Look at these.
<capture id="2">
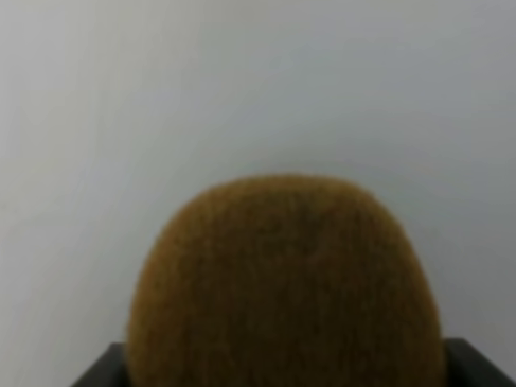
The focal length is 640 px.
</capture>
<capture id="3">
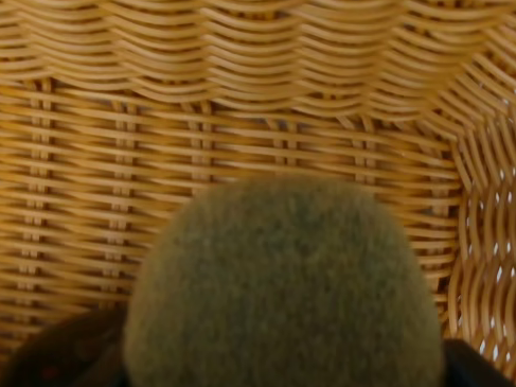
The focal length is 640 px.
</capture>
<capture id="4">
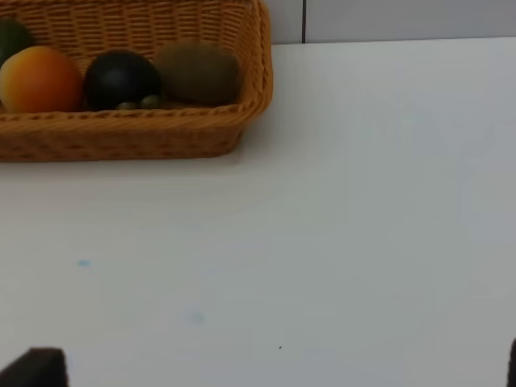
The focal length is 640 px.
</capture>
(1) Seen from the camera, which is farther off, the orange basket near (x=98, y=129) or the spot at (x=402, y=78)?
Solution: the spot at (x=402, y=78)
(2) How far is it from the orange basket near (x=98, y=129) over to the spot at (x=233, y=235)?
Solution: Somewhere around 13.0 cm.
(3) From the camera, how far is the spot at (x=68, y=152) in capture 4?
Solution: Close to 53.8 cm.
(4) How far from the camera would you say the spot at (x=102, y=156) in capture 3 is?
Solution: That's 19.8 cm.
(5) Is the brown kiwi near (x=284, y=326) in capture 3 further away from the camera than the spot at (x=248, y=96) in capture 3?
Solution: No.
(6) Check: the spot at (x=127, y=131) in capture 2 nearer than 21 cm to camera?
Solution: Yes.
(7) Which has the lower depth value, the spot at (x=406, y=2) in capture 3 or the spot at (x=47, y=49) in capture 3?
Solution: Pretty sure it's the spot at (x=406, y=2) in capture 3.
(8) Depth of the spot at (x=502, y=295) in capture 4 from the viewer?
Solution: The spot at (x=502, y=295) in capture 4 sits about 44.3 cm away.
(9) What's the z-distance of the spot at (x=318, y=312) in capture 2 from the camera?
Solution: Approximately 9.3 cm.
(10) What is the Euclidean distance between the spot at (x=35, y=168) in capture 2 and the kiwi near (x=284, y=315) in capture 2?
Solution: It's about 6.4 cm.
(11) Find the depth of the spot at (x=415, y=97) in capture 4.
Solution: 60.9 cm or so.
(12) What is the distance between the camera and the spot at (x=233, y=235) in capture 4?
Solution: I'd estimate 49.3 cm.
